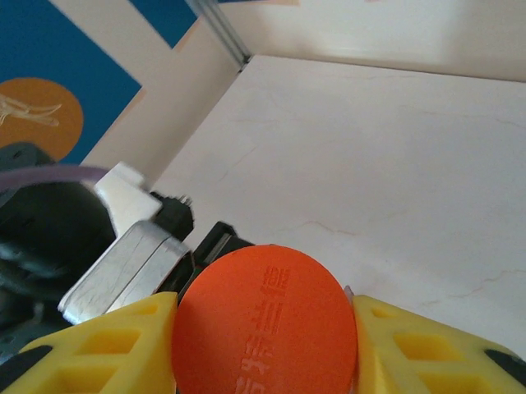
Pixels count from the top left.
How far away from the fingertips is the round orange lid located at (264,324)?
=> 0.015 m in a straight line.
